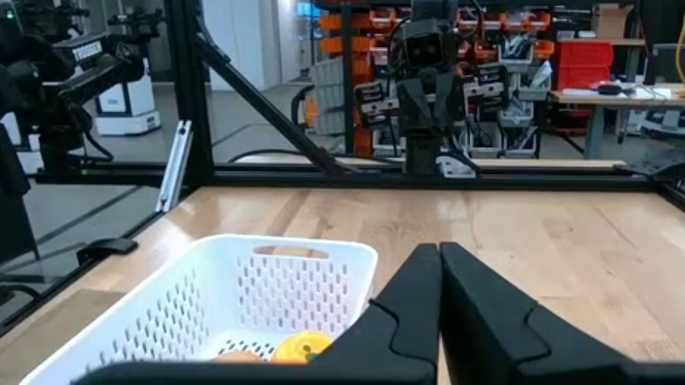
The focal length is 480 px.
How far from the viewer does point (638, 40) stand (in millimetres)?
3126

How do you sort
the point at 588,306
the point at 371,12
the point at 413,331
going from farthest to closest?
the point at 371,12
the point at 588,306
the point at 413,331

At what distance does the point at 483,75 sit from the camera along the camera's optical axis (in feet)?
1.873

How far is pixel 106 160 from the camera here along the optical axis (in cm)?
84.7

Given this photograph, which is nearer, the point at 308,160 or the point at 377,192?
the point at 377,192

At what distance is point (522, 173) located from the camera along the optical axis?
2.449 feet

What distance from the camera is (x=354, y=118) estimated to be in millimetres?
2569

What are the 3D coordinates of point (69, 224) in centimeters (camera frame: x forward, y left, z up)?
(267.8, 144.8, -17.2)

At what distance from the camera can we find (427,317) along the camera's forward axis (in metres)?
0.067

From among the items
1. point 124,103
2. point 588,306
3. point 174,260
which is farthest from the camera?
point 124,103

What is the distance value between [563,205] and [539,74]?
5.457ft

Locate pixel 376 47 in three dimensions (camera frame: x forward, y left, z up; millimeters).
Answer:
(2348, -174, 723)

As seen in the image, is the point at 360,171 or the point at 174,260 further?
the point at 360,171

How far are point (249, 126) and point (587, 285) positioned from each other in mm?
3368

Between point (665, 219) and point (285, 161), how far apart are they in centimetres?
59.0

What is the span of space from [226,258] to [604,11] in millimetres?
3768

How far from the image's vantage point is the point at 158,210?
68.5cm

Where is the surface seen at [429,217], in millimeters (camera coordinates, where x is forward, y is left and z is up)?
(624, -117, -33)

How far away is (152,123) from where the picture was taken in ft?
12.527

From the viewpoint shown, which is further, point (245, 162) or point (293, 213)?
point (245, 162)

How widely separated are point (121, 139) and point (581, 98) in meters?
3.253

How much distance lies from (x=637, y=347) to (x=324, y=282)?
255 millimetres

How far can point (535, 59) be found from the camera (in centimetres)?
207.9
